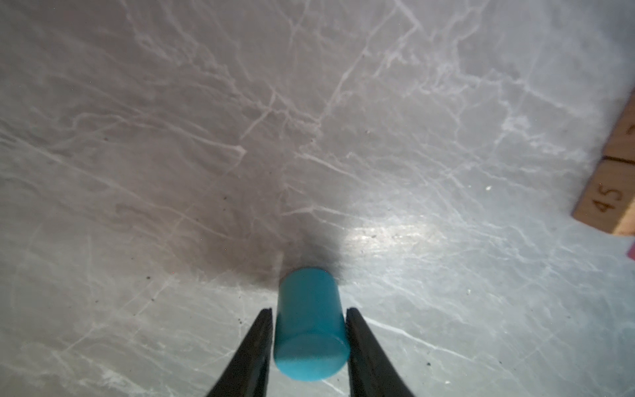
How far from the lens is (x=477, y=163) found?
0.287ft

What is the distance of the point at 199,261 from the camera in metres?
0.101

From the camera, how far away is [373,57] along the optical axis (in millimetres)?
73

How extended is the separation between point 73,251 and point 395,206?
14.0 cm

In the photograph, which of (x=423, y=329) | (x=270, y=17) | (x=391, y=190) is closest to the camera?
(x=270, y=17)

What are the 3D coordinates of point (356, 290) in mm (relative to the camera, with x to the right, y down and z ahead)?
(23, 44, 109)

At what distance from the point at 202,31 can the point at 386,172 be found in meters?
0.077

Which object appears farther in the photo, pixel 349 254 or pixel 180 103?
pixel 349 254

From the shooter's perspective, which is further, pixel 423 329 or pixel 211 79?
pixel 423 329

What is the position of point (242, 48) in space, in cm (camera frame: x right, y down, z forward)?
(-2.1, -4.4, 7.1)

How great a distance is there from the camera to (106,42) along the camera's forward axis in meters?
0.070

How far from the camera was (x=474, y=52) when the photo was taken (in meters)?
0.074

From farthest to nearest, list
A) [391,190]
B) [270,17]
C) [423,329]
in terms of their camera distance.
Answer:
[423,329], [391,190], [270,17]

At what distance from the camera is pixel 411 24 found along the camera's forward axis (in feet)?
0.231

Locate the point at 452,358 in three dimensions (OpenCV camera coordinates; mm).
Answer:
(84, 90, 131)

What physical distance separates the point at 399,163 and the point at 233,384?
0.279 feet

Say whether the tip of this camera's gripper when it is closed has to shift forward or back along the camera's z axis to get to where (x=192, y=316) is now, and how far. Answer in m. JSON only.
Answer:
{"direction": "forward", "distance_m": 0.019}

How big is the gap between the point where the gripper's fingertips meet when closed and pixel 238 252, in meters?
0.041

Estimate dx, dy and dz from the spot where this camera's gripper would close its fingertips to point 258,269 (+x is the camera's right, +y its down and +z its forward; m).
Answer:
(-0.023, -0.019, 0.009)

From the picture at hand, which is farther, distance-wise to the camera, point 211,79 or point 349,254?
point 349,254

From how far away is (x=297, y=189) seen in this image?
0.293 feet

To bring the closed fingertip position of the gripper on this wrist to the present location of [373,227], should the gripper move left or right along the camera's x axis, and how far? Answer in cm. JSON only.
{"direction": "right", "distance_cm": 2.8}

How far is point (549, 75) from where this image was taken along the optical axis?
0.252 feet

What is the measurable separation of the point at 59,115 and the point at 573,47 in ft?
0.578

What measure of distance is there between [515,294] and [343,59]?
0.136 meters

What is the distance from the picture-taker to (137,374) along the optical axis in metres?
0.128

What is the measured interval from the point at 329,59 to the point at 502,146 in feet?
0.239
